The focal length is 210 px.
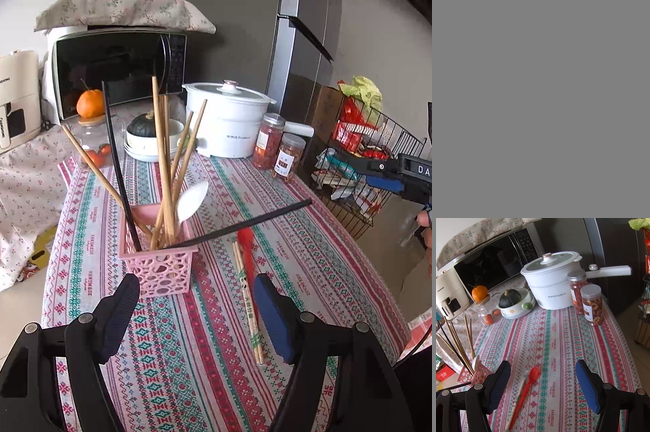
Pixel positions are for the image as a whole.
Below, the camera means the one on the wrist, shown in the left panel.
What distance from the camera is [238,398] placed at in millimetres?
162

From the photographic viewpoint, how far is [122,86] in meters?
0.493

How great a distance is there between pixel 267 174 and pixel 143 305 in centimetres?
44.2

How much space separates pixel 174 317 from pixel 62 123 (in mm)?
580

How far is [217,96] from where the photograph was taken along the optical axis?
0.417m

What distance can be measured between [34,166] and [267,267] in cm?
66.4

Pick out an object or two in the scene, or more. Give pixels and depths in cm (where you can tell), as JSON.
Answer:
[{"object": "white spoon", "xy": [192, 201], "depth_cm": 21.7}, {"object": "air fryer", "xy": [5, 103]}, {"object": "patterned tablecloth", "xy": [304, 233], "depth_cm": 38.2}, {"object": "pink perforated basket", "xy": [159, 266], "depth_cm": 20.6}, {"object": "microwave", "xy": [117, 66], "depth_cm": 43.5}, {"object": "wire rack", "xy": [351, 192]}]

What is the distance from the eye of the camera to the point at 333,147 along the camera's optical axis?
2.075ft

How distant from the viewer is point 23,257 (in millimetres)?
396

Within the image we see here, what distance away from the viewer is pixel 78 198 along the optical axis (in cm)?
35.7

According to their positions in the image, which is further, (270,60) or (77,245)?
(270,60)

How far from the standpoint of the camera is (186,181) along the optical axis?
0.450 meters

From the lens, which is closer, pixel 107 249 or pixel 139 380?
pixel 139 380

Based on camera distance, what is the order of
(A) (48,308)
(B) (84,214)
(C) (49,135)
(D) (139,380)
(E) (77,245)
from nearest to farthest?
(D) (139,380)
(A) (48,308)
(E) (77,245)
(B) (84,214)
(C) (49,135)

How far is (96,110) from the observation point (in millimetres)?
372

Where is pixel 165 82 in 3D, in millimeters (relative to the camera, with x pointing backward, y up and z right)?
(-594, 478, -166)

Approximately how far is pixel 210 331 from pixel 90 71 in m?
0.660

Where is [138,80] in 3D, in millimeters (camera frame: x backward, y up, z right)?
(-524, 446, -239)
